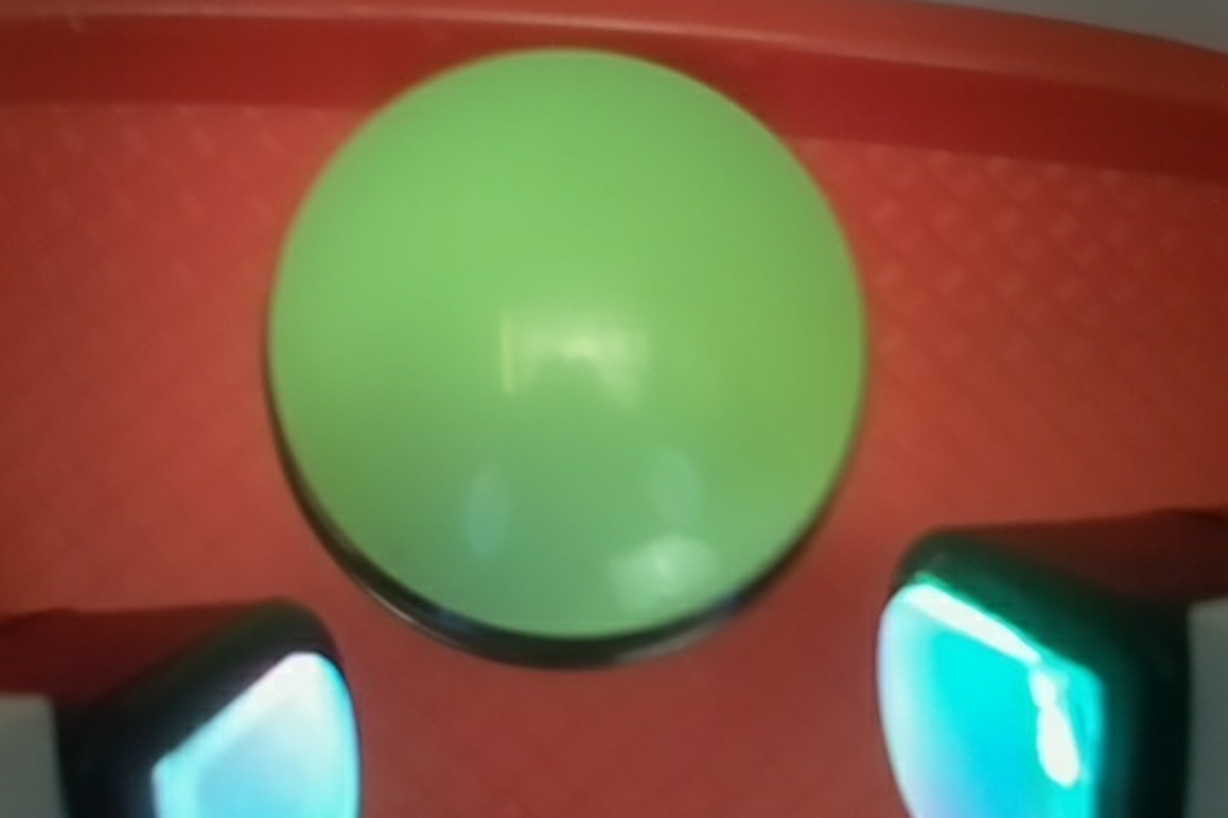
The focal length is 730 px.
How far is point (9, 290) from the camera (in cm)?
11.1
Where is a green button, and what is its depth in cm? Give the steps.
Location: (569, 314)
Edge pixels: (270, 356), (865, 356)
Size in the image = 865 − 270 = 595 px
Physical size ≈ 7.0 cm
Depth = focal length × physical size ÷ size in the image = 730 × 7.0 ÷ 595 = 8.6 cm
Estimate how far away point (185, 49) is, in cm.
11.1
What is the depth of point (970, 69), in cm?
11.5
